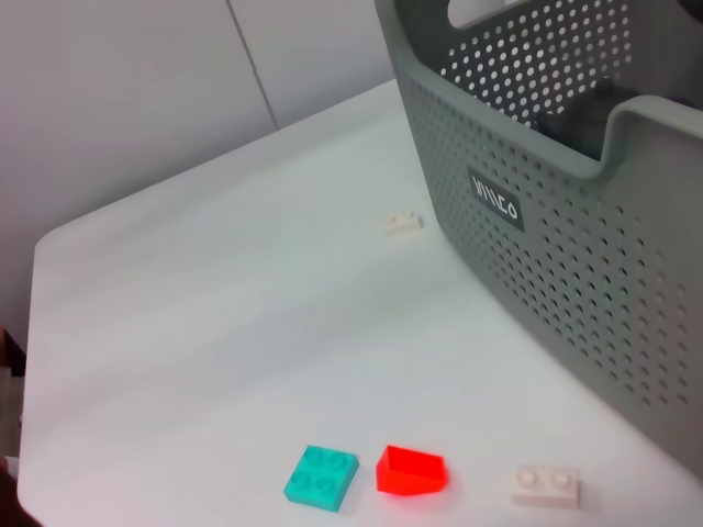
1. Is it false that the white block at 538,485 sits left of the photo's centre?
yes
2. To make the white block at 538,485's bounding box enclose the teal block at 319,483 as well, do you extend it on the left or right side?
left
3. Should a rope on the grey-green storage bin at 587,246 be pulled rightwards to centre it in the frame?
no
